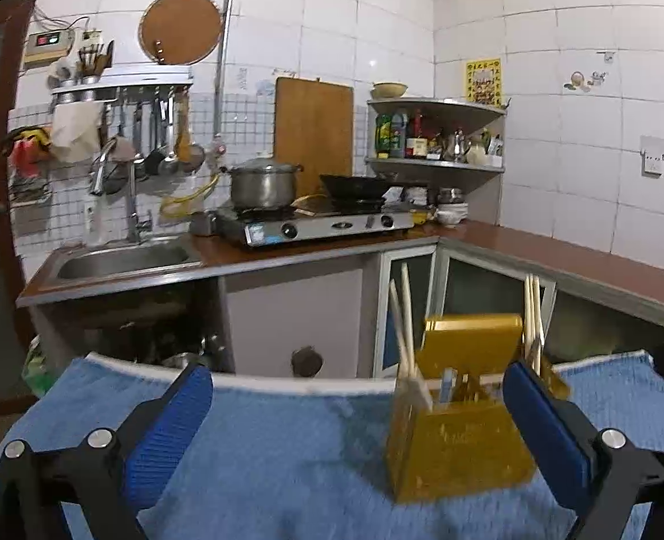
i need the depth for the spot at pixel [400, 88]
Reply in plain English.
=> 1.64 m from the camera.
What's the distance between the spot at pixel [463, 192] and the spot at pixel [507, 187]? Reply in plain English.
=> That's roughly 0.30 m.
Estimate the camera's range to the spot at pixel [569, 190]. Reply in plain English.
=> The camera is 1.39 m from the spot at pixel [569, 190].
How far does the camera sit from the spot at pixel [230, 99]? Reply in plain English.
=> I'd estimate 1.37 m.
